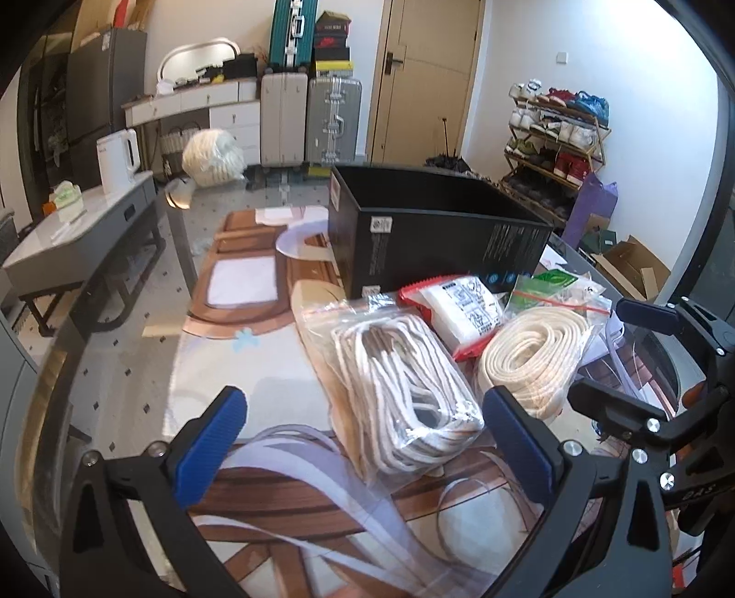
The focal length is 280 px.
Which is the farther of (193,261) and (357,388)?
(193,261)

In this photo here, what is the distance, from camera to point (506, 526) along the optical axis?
0.310ft

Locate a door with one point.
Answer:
(423, 78)

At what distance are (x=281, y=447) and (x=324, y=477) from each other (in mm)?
26

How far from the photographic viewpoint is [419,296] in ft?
0.609

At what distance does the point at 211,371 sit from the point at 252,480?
71mm

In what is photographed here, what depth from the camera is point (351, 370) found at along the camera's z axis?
0.145 m

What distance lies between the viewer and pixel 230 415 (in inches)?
3.47

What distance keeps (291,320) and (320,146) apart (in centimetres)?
183.4

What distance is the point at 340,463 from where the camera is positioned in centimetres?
12.0

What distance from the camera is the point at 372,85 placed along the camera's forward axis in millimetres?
1797

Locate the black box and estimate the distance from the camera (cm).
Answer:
(437,249), 18.9 cm

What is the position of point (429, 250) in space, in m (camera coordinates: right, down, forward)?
(0.044, -0.038, 0.189)

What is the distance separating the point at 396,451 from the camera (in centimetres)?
10.7

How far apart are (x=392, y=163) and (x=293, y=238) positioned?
7.944 feet

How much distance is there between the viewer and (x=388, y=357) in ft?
0.483

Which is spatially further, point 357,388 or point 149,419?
point 149,419

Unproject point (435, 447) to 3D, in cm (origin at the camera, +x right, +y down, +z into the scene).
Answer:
(3.0, 6.0, 10.7)

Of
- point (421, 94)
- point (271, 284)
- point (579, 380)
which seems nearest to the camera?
point (579, 380)
